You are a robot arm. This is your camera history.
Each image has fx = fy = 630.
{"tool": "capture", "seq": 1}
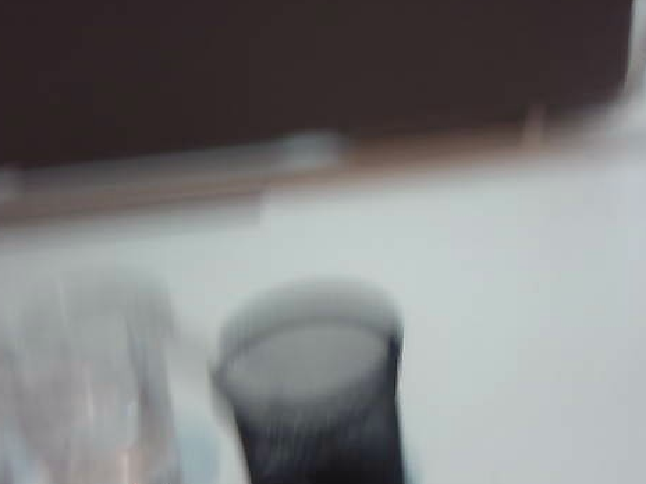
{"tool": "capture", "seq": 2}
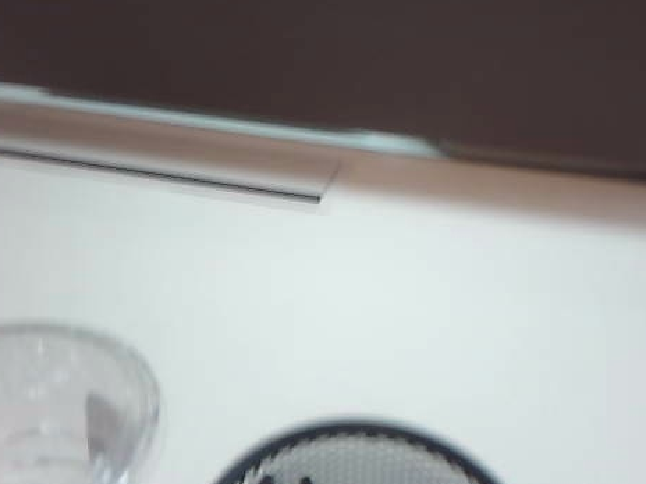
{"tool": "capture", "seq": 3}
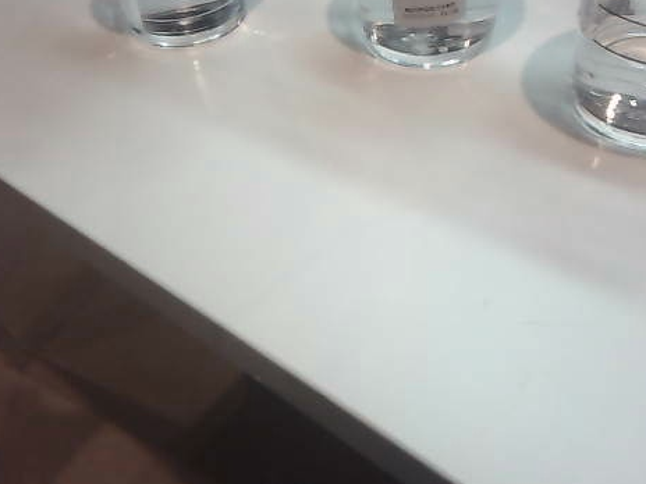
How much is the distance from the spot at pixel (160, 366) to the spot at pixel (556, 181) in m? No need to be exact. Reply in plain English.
0.97 m
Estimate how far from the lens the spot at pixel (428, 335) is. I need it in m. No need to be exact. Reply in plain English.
Maybe 0.20 m.
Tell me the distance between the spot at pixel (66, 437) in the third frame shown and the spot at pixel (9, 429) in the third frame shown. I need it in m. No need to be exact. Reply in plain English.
Somewhere around 0.11 m.
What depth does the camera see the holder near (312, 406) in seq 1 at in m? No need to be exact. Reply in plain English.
Around 0.27 m.
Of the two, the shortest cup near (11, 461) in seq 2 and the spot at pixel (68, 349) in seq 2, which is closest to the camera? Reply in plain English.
Going with the shortest cup near (11, 461) in seq 2.
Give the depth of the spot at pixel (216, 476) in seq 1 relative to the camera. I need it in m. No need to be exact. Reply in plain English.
Somewhere near 0.38 m.
